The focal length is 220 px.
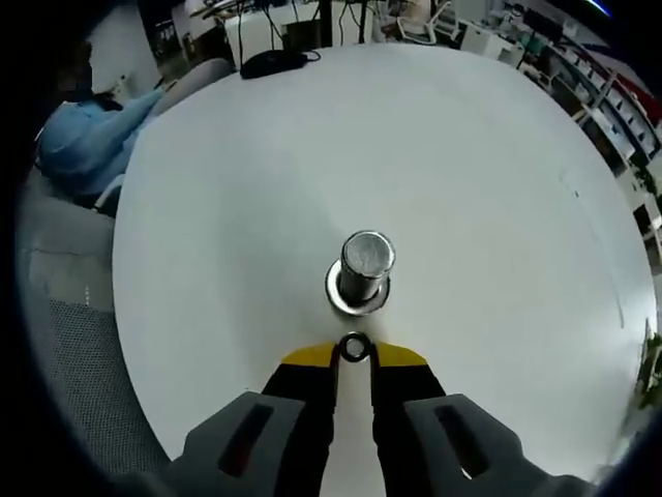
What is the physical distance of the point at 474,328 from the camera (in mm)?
123

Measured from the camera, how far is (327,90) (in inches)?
8.61

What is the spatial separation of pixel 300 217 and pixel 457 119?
22.1cm

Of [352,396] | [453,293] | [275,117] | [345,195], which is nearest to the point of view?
[352,396]

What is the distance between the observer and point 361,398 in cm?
10.8

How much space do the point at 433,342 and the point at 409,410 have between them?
0.079 meters

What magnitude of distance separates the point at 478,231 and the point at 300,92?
9.83 inches

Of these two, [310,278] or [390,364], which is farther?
[310,278]

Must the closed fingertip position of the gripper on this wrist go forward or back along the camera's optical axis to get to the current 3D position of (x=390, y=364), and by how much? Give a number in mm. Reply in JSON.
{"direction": "back", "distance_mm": 47}

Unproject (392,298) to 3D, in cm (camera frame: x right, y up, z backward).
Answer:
(2.8, -3.1, -13.1)

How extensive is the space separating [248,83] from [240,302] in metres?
0.319

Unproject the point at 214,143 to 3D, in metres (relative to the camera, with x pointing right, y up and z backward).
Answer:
(-0.141, 0.112, -0.184)

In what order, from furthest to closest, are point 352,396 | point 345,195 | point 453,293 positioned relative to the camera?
point 345,195, point 453,293, point 352,396

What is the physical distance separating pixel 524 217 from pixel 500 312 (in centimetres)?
10.1

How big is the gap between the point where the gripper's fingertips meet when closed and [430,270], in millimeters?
61

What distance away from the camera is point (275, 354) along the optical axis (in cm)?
11.6

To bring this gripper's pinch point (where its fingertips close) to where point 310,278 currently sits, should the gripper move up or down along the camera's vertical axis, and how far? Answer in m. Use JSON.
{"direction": "up", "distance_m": 0.037}

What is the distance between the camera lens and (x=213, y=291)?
129mm

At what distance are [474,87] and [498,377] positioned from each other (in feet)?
1.391

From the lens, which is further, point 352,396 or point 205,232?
point 205,232

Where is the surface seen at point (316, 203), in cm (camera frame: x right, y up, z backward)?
(-2.2, 3.2, -15.5)

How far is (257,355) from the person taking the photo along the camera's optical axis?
115mm

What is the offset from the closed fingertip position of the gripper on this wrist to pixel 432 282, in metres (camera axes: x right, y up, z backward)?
(0.045, 0.033, -0.007)

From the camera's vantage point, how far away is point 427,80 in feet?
0.811

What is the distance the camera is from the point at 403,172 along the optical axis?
16.8cm

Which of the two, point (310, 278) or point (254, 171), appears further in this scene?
point (254, 171)

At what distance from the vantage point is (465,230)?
15.0cm
